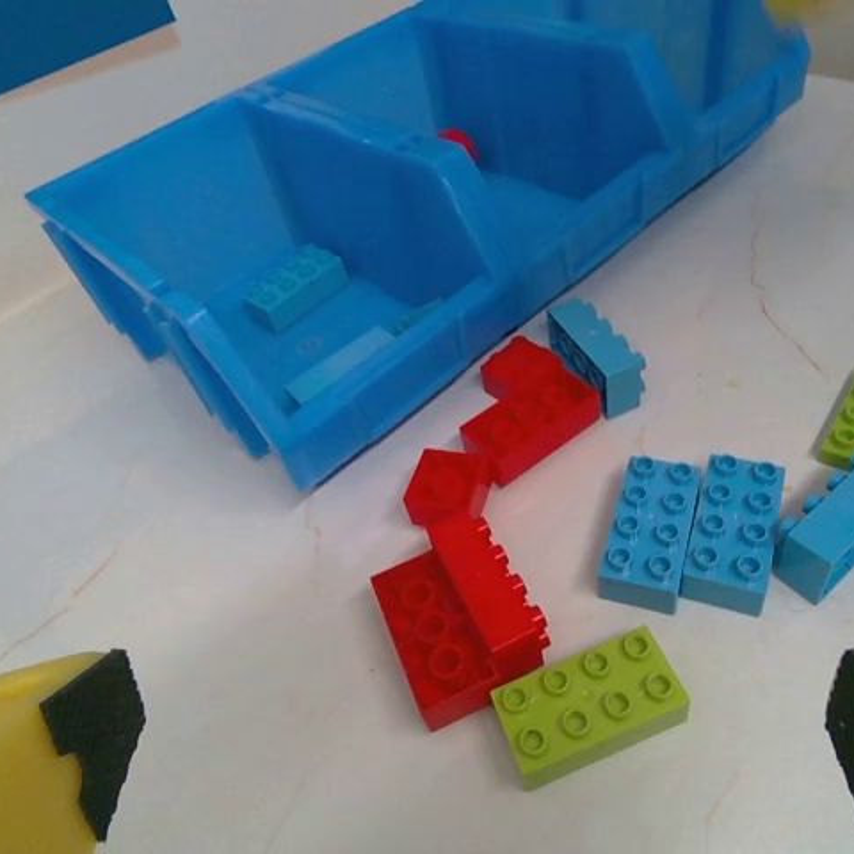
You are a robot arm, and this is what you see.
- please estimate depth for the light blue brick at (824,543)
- approx. 25.8 centimeters
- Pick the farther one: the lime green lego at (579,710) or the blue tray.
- the blue tray
